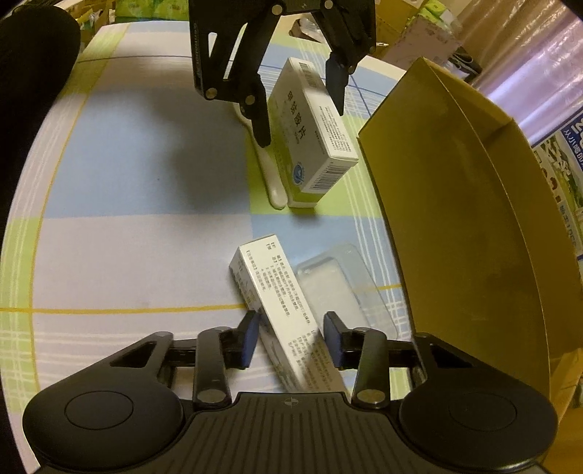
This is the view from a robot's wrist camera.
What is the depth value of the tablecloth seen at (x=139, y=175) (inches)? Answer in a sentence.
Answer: In this image, the depth of the tablecloth seen at (x=139, y=175) is roughly 7.2 in.
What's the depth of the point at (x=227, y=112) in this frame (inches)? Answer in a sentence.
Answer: From the lens, the point at (x=227, y=112) is about 9.2 in away.
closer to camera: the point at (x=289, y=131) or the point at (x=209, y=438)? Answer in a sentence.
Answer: Of the point at (x=289, y=131) and the point at (x=209, y=438), the one in front from the camera's view is the point at (x=209, y=438).
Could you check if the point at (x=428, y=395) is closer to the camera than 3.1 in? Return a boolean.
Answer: True
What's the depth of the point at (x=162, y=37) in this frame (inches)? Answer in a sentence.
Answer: Seen from the camera, the point at (x=162, y=37) lies at a depth of 9.6 in.
